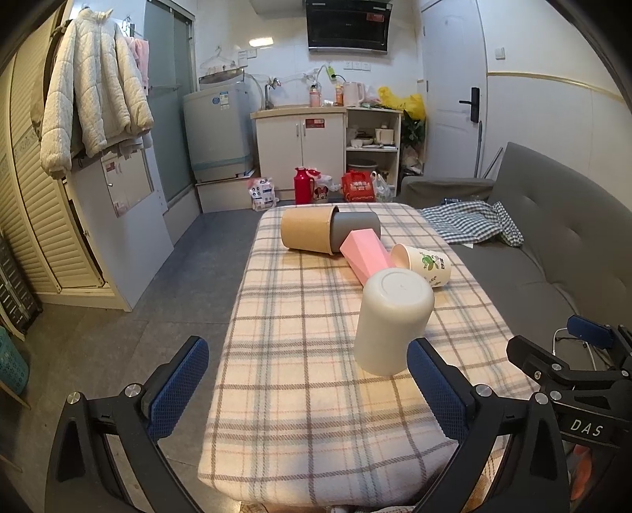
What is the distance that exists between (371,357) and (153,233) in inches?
57.69

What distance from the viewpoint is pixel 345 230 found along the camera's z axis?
0.38m

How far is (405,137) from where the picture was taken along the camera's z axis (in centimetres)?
178.8

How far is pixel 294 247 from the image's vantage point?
1.393ft

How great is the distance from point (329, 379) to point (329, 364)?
20 mm

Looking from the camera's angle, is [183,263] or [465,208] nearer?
[465,208]

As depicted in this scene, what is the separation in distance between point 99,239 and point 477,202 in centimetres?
177.1

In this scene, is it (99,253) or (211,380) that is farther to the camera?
(99,253)

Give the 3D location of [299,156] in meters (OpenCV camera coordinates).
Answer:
(-0.060, -0.914, 1.809)

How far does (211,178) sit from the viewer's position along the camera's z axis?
180.2 cm

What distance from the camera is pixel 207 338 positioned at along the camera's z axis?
0.90 metres

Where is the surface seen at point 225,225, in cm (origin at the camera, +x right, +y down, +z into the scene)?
(-61.1, -33.6, 173.4)

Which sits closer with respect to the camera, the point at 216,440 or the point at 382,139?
the point at 216,440

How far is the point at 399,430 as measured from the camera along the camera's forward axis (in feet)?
0.60

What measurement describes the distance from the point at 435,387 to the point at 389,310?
11.7 cm

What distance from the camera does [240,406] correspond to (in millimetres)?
215

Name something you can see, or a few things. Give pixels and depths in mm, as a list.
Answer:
- plaid blanket [300, 394]: 228 mm

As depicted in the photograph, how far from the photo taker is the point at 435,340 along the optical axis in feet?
0.88
